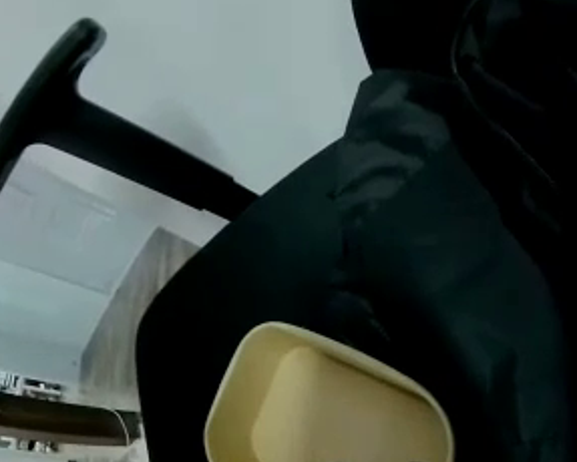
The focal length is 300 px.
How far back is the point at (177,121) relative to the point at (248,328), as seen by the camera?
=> Roughly 178 mm
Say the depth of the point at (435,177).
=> Roughly 151 mm
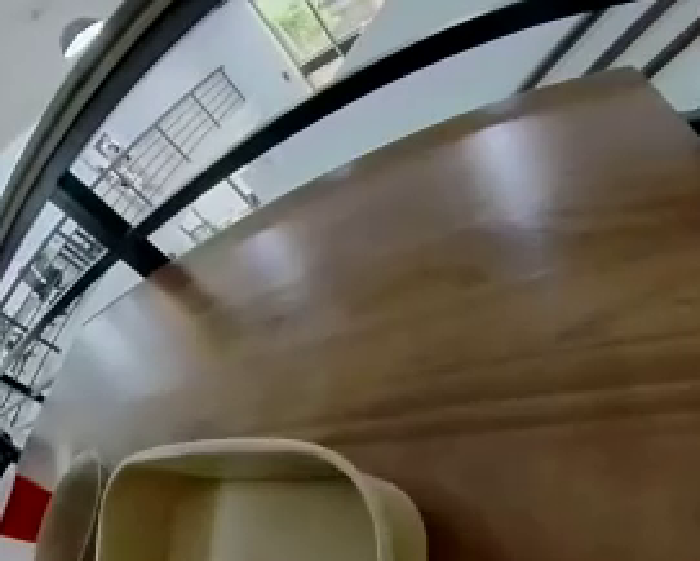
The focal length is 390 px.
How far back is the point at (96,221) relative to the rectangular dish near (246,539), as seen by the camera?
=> Roughly 553 mm
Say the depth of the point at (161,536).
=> Roughly 155 mm
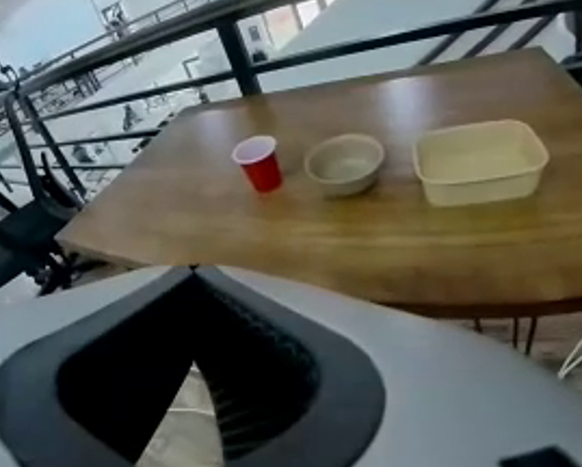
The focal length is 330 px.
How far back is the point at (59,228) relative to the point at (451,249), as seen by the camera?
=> Roughly 745 mm
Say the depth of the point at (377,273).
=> Roughly 392 mm
